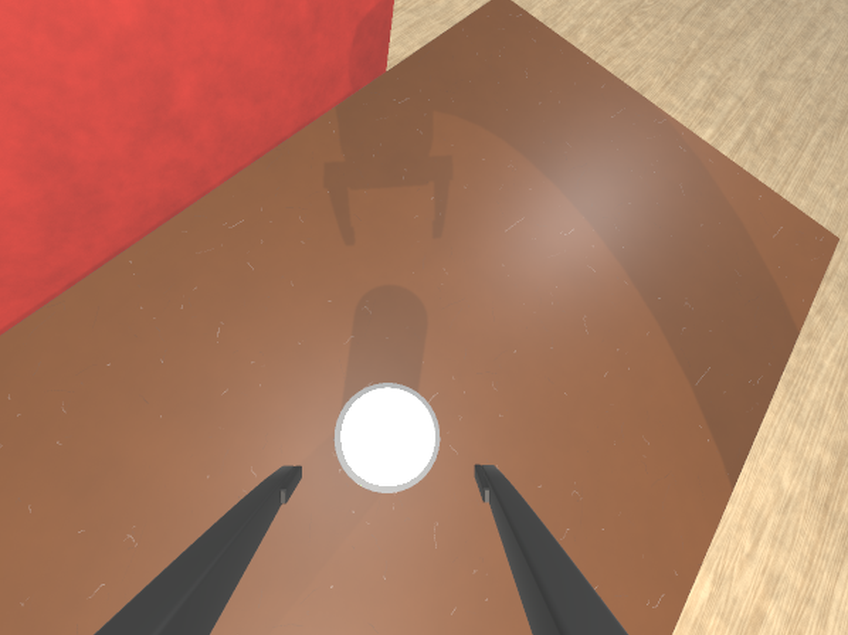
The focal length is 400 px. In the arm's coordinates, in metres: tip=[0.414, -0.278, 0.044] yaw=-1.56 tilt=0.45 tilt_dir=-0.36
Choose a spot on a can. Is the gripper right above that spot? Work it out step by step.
Can: at (386, 438)
Where the gripper would land: (372, 468)
Gap right in the picture ~ 0.008 m
Gap up in the picture ~ 0.017 m
Picture right, in the arm's axes = (cos(yaw), sin(yaw)) = (cos(-1.56), sin(-1.56)) = (0.011, -1.000)
Picture up, in the arm's axes = (-sin(yaw), cos(yaw)) = (1.000, 0.011)
Move = gap right * picture right + gap up * picture up = 0.008 * (0.011, -1.000) + 0.017 * (1.000, 0.011) = (0.017, -0.008) m
Goal = tip + move = (0.414, -0.278) + (0.017, -0.008) = (0.431, -0.286) m
Length of the move = sqrt(0.017**2 + (-0.008)**2) = 0.019 m
Lined up (within 0.02 m)? 0.019 < 0.02, so yes
